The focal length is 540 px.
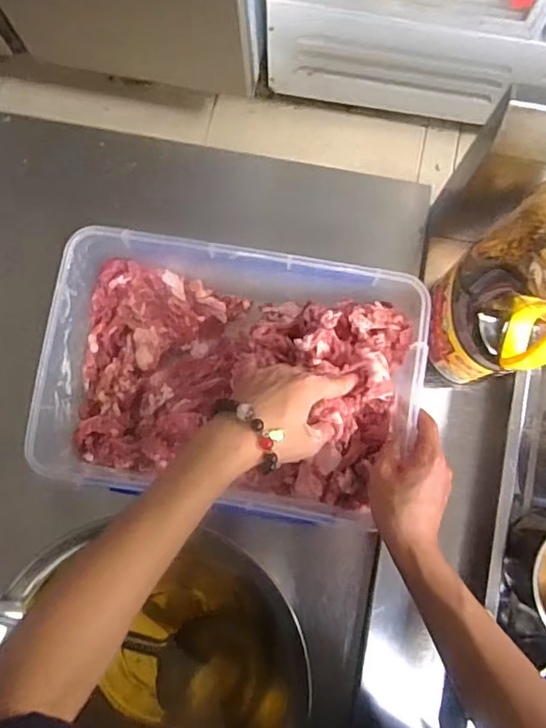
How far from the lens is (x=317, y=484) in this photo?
549mm

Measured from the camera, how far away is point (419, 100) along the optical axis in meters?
1.489

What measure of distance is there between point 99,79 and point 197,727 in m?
1.594

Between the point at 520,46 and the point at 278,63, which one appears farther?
the point at 278,63

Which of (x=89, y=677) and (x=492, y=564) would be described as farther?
(x=492, y=564)

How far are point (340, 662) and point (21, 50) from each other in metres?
1.578

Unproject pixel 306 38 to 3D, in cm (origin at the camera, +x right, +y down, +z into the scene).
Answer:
(8.5, -81.2, 140.6)

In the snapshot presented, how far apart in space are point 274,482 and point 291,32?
1.247 metres

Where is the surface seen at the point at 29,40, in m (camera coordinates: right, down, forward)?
(-0.612, -0.809, 1.412)

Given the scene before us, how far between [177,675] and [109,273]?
434mm

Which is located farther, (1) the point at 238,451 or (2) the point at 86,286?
(2) the point at 86,286

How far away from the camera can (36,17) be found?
4.576ft

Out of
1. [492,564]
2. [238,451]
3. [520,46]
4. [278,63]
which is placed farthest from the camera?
[278,63]

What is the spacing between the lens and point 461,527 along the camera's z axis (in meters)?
0.617

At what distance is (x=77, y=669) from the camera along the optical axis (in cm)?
34.4

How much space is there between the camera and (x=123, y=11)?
145.8 centimetres

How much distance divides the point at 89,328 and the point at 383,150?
1.262 m

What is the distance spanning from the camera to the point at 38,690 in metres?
0.330

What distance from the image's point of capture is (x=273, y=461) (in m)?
0.420

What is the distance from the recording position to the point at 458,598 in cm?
42.2

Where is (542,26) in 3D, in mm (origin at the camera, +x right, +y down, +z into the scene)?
(571, -709, 1182)

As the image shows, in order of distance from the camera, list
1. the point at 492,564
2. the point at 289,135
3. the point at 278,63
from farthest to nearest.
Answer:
the point at 289,135 → the point at 278,63 → the point at 492,564

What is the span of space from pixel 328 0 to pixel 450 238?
3.196 feet
